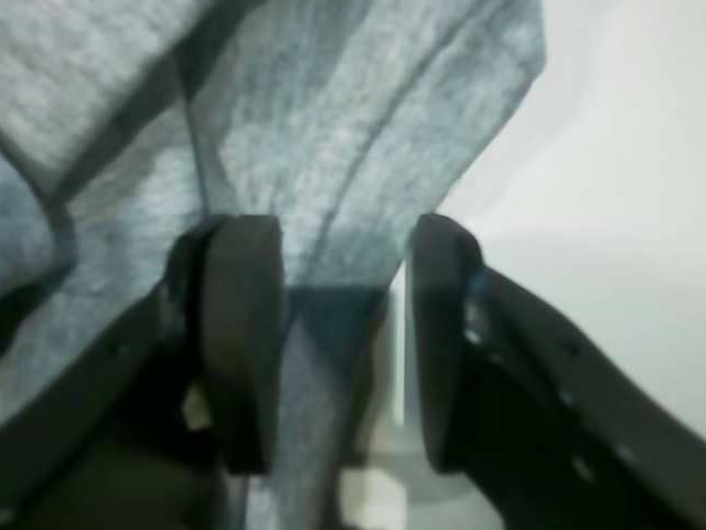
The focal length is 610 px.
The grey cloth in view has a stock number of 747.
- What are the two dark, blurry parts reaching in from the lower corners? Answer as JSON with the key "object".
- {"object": "gripper fingers"}
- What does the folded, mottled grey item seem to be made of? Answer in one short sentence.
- It seems to be made of soft woven or knitted fabric.
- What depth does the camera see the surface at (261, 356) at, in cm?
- 8.9cm
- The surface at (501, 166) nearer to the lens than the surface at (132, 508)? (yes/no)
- no
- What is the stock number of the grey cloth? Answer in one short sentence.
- The stock number of the grey cloth is 747.
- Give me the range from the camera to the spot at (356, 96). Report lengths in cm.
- 11.0cm
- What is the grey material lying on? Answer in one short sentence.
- It is lying on a white surface.
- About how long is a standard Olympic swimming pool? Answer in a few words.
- 50 metres
